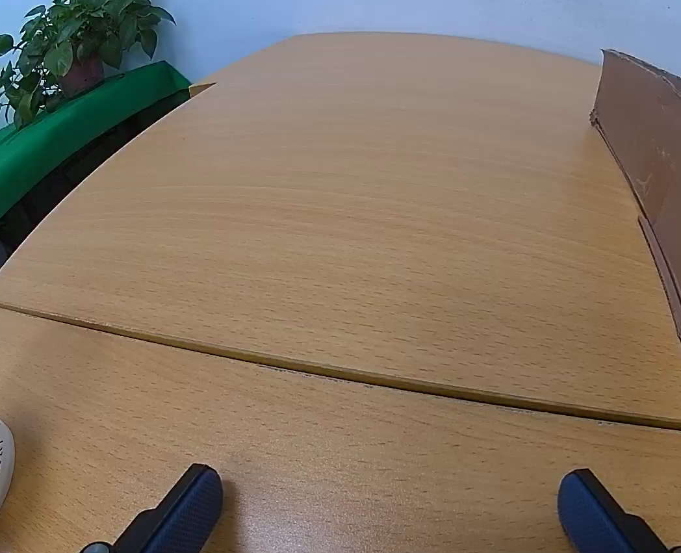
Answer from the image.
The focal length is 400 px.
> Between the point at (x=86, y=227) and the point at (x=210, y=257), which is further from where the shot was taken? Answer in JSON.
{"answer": "point at (x=86, y=227)"}
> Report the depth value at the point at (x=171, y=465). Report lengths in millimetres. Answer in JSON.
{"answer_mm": 108}
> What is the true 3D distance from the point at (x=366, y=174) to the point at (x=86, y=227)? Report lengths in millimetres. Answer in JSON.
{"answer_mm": 180}
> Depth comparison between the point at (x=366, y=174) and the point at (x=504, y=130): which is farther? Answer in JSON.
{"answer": "point at (x=504, y=130)"}
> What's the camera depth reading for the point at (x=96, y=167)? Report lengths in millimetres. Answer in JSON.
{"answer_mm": 763}
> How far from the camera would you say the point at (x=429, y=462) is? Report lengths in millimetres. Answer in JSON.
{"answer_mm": 101}
